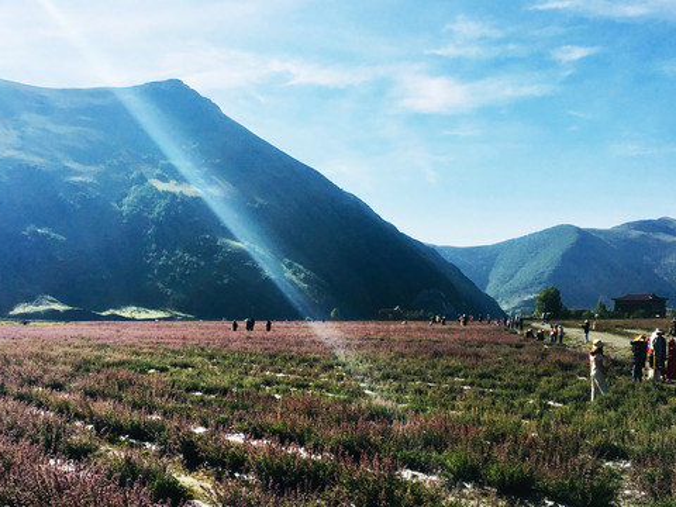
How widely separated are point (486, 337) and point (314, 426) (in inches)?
1158

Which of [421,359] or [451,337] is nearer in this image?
[421,359]

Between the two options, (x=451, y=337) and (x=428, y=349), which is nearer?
(x=428, y=349)

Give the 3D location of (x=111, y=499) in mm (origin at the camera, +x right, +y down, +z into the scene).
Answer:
(-2020, 2200, 4219)

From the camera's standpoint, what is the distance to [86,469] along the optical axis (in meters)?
5.17

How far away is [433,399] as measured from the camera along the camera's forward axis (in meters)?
11.9

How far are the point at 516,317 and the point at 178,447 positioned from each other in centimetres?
5771

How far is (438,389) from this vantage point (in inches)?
541

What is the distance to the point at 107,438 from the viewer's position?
777cm

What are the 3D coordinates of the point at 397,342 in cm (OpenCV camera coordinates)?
(351, 536, 2910)

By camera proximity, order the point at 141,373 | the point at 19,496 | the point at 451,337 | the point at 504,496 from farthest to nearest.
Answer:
1. the point at 451,337
2. the point at 141,373
3. the point at 504,496
4. the point at 19,496

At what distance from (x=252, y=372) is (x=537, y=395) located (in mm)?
8643

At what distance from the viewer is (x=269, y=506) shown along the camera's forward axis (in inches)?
178

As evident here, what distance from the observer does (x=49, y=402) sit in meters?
9.44

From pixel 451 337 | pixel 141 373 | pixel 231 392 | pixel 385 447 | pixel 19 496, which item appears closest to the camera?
pixel 19 496

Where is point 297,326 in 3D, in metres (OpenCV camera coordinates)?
(-4.63, 8.32, 54.97)

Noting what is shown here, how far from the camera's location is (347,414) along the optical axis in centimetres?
870

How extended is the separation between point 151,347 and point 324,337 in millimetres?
13237

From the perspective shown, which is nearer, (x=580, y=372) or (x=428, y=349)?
(x=580, y=372)

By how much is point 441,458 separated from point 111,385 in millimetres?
8540

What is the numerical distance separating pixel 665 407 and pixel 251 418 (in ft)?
30.0

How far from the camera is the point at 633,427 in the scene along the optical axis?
353 inches

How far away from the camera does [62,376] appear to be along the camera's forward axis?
13.1 metres
